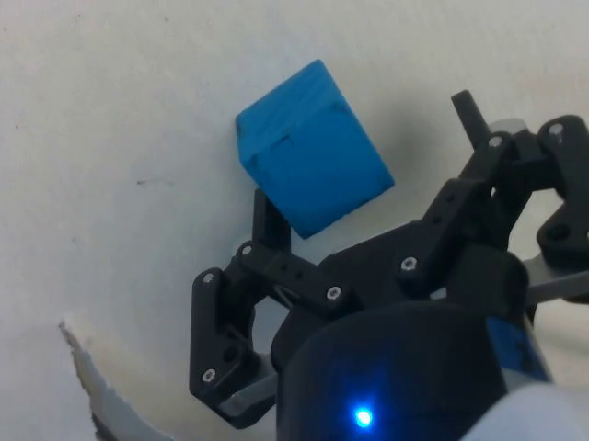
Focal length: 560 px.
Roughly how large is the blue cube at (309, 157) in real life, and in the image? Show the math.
Physical span ≈ 6.6 cm
Edges: (270, 93), (344, 214)
Span in the image = √((344 - 270)² + (214 - 93)²) = 142 px
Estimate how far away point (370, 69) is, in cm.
26.3
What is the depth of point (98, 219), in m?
0.29
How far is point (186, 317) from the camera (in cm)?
33.1
